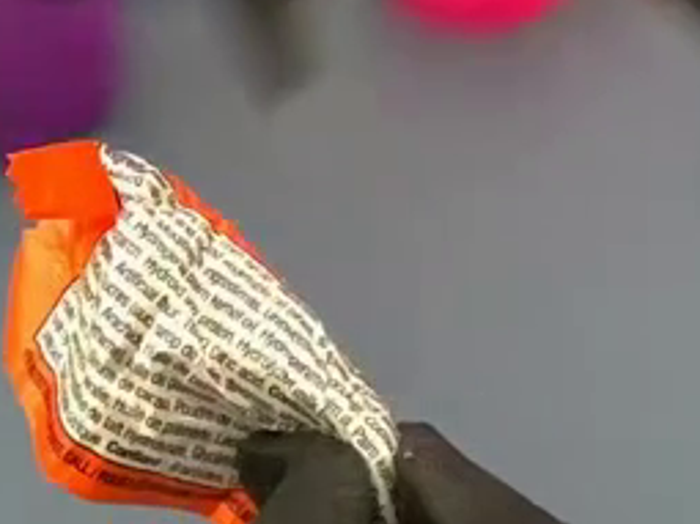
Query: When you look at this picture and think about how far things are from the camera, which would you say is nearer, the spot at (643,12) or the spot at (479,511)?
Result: the spot at (479,511)
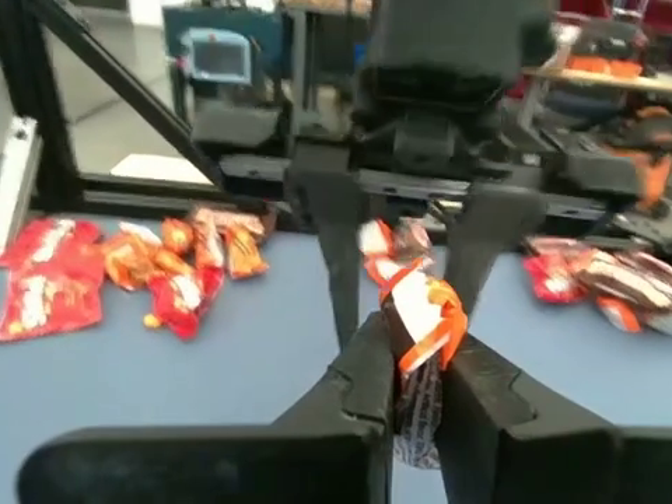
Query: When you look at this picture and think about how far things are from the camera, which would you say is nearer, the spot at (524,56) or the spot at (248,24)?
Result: the spot at (524,56)
